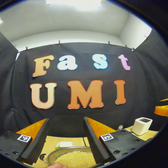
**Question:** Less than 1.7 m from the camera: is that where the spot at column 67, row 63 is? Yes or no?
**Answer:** yes

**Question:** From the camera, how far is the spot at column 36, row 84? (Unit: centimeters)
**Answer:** 70.6 cm

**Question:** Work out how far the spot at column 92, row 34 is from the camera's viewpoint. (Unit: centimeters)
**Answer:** 180.3 cm

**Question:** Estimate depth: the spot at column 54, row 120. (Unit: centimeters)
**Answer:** 64.7 cm

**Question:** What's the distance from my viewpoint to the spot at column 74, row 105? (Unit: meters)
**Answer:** 0.704 m

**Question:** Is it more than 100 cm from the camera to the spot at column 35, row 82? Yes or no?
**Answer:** no

